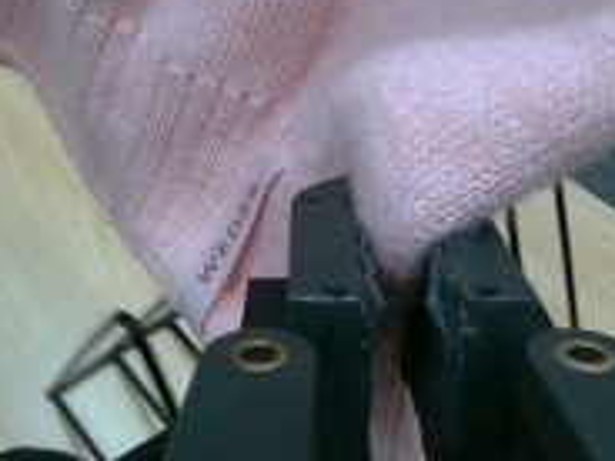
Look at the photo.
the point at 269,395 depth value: 0.064 m
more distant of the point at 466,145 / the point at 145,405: the point at 145,405
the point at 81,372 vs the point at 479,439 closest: the point at 479,439
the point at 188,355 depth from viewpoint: 0.355 m
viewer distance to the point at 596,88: 0.084 m
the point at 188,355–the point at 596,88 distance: 0.296 m
